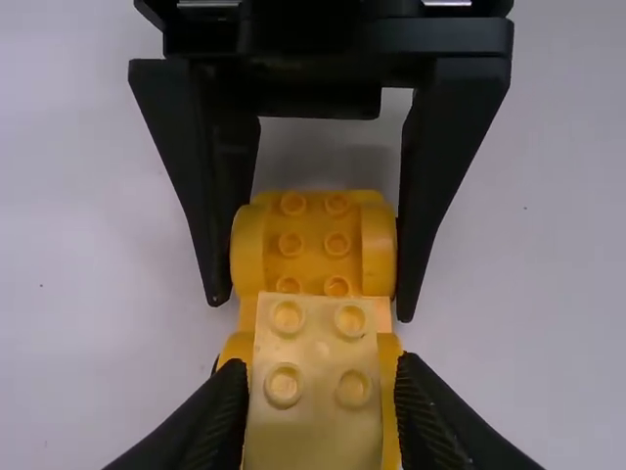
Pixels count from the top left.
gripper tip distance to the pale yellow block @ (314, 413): 0.4 in
